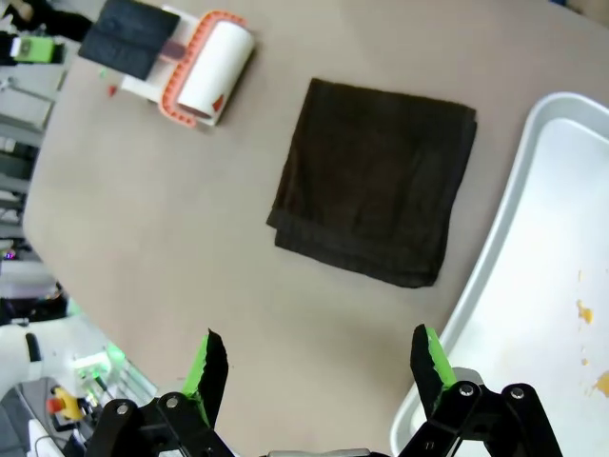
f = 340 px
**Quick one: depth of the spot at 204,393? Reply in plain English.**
The estimated depth of the spot at 204,393 from the camera is 10.5 centimeters.

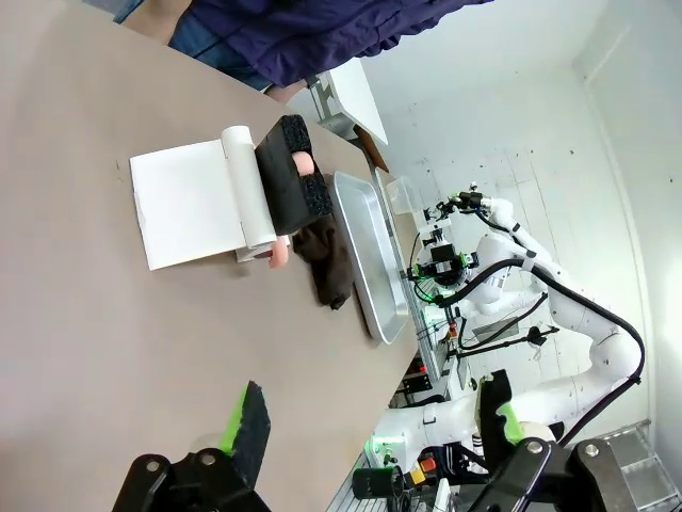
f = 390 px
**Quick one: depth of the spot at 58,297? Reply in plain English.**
The estimated depth of the spot at 58,297 from the camera is 21.0 centimeters.

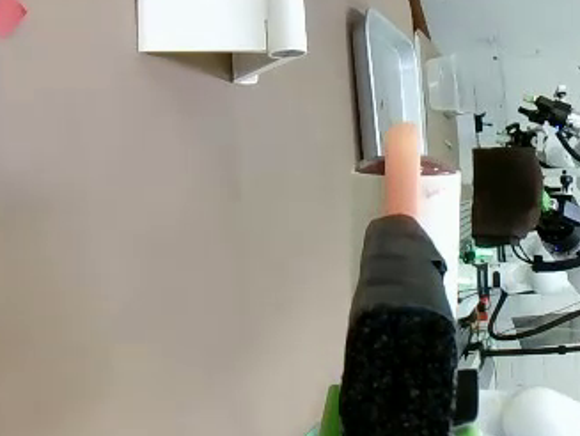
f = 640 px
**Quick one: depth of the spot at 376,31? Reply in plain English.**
The estimated depth of the spot at 376,31 from the camera is 90.2 centimeters.

